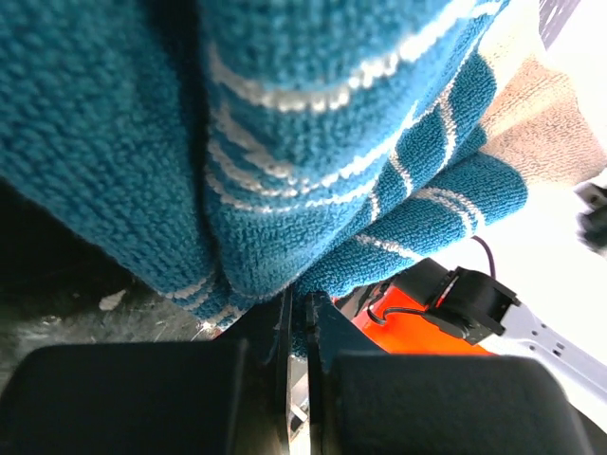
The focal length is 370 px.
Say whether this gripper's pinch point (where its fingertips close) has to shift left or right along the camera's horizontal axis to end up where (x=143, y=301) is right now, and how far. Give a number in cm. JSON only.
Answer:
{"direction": "left", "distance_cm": 4.2}

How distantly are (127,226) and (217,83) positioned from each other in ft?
0.100

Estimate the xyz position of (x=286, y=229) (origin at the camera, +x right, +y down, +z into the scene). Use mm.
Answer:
(-4, 0, 83)

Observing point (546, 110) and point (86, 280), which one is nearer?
point (86, 280)

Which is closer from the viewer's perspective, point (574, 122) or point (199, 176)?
point (199, 176)

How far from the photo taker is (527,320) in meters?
0.463

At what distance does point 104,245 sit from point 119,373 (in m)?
0.041

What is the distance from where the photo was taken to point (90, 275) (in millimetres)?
78

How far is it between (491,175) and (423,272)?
386mm

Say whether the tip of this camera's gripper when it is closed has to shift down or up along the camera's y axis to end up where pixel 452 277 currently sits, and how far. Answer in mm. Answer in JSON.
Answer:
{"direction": "down", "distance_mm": 45}

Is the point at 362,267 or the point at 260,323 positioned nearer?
the point at 260,323

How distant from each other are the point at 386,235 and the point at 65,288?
9.4cm

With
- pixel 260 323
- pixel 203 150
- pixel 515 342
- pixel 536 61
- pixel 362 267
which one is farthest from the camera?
pixel 515 342

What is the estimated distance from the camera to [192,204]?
0.245ft

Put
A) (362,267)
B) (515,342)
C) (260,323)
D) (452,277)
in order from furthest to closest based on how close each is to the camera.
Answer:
(452,277), (515,342), (362,267), (260,323)

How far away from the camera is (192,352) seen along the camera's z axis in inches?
1.60

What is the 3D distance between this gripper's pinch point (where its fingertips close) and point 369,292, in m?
0.338

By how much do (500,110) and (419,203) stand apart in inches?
2.40

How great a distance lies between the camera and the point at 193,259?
8.5 cm

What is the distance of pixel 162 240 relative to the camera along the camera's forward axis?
0.241ft

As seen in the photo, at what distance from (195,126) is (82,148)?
18mm

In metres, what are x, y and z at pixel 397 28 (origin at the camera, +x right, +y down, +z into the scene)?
(0.013, -0.028, 0.051)

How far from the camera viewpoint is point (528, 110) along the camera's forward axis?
156 millimetres

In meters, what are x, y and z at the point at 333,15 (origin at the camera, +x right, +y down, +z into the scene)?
(0.003, -0.026, 0.044)

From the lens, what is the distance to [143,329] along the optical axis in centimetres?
10.9

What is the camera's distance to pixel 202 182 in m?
0.073

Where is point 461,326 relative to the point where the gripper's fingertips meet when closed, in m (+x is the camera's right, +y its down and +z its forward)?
(0.203, 0.104, 0.324)
